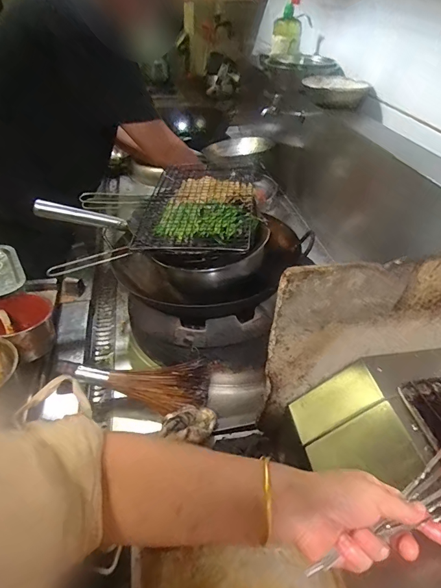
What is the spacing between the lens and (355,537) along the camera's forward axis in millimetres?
336

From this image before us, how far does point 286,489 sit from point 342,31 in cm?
148.7

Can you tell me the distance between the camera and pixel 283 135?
5.749 feet

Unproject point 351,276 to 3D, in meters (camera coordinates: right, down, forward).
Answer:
(0.174, -0.023, 0.505)

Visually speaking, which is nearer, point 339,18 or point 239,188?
point 239,188

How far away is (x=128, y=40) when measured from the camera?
4.247 feet

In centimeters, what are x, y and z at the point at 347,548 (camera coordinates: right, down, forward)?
(11.3, 22.6, 33.9)

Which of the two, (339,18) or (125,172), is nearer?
(339,18)

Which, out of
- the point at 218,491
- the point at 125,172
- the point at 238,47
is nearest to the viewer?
the point at 218,491

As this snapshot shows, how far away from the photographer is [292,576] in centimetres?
51.7

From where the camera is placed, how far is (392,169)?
3.921 feet

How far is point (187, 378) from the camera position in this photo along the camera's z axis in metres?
0.77

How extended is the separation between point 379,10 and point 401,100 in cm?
29.5

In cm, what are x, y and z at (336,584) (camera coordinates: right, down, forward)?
(15.4, 38.6, 50.6)

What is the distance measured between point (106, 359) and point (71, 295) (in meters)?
0.20

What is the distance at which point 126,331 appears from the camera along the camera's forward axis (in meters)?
0.94

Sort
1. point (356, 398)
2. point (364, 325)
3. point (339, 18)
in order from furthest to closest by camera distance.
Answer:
point (339, 18)
point (364, 325)
point (356, 398)

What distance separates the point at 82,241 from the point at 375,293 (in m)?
0.81

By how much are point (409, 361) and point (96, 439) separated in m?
0.41

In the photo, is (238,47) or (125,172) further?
(238,47)

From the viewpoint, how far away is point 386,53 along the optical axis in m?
1.08

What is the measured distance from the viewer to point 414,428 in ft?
1.44

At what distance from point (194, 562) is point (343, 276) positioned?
0.44 meters
